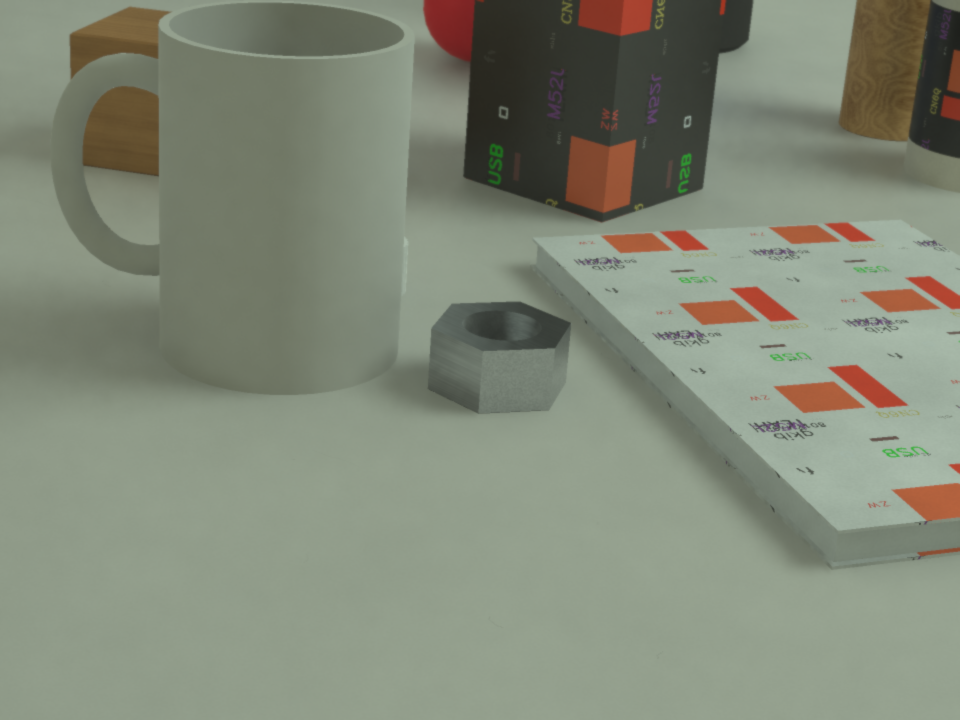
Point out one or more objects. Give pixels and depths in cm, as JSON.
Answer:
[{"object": "nut", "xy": [499, 364], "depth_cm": 53.4}]

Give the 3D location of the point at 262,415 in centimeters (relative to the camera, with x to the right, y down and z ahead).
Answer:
(-6.4, 1.6, 52.8)

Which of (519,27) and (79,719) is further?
(519,27)

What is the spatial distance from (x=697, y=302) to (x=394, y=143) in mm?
130

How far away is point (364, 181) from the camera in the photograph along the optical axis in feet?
1.727

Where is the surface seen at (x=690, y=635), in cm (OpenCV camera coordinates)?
(5.0, 6.6, 43.0)

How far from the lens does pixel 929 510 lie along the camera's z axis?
474 mm

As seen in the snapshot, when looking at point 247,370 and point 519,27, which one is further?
point 519,27

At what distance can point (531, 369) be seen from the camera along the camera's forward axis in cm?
53.7

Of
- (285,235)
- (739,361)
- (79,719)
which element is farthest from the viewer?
(739,361)

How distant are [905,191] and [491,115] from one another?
0.186 meters

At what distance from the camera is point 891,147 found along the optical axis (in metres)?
0.844

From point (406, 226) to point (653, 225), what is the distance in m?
0.099

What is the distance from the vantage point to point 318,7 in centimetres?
56.8

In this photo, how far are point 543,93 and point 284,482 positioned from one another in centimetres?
27.6

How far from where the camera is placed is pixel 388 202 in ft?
1.766

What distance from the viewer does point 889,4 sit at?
832mm

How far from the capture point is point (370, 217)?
0.533 metres
